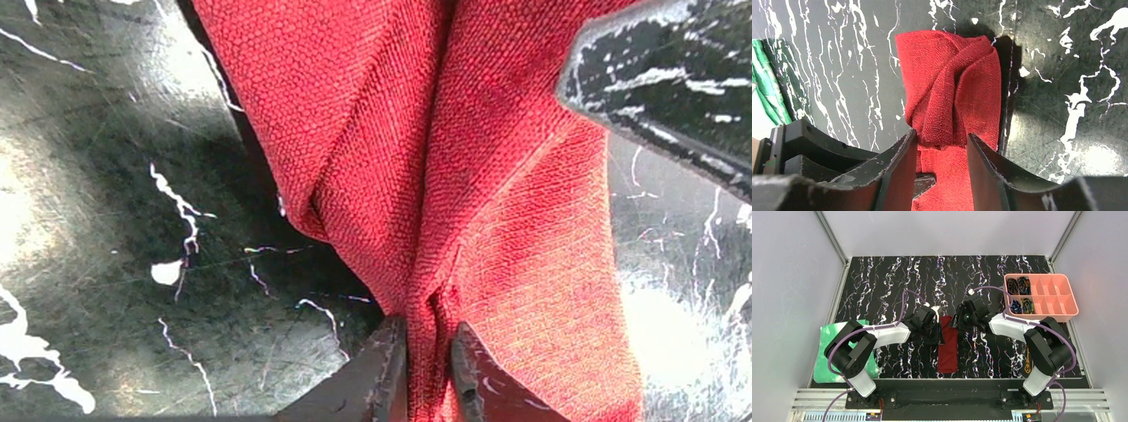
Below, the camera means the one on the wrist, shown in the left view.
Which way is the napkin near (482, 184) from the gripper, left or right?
right
